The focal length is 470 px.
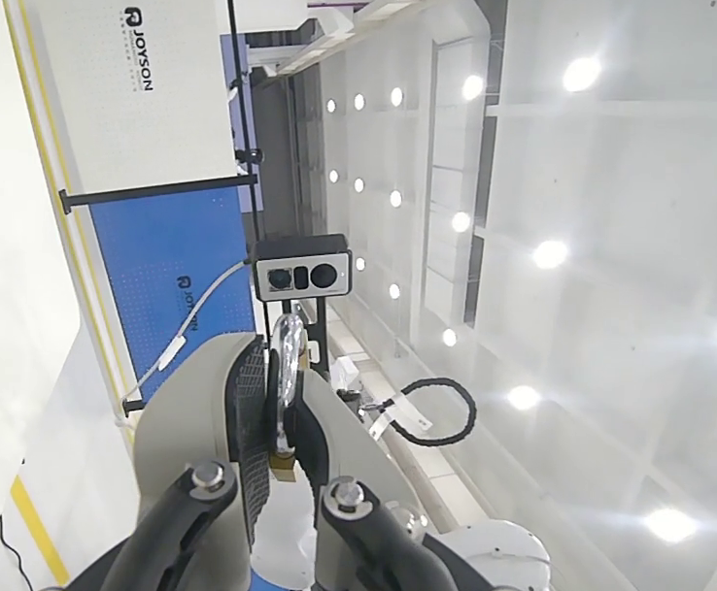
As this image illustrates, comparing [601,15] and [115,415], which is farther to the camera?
[601,15]

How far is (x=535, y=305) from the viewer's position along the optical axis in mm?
5169

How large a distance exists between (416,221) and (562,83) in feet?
8.020

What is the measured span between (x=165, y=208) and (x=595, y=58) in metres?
3.761

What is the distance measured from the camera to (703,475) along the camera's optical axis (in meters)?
3.865

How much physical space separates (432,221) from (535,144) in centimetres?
180.1

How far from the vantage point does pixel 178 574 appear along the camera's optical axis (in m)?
0.070

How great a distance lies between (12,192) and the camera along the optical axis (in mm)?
446

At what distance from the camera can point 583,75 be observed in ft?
14.814

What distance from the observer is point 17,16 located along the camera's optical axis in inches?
93.46

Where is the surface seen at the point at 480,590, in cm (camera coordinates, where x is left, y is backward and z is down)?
(-2.2, -7.5, 5.1)

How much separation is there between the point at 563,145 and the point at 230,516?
5.212m

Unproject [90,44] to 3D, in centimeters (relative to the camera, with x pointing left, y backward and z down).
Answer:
(142.2, -250.2, -135.3)

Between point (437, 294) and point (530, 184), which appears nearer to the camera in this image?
point (530, 184)

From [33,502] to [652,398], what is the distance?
15.215 ft

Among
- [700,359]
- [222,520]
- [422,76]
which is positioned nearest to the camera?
[222,520]

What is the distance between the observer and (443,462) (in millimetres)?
6846

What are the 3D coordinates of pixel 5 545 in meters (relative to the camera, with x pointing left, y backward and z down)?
(1.218, -1.307, 0.848)

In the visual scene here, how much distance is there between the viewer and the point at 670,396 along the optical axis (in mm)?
4066

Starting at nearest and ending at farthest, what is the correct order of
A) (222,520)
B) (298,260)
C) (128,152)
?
(222,520) → (298,260) → (128,152)

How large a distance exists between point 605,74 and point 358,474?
5.051 metres

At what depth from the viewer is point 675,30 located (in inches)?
151.03

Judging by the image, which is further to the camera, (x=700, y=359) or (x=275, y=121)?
(x=275, y=121)
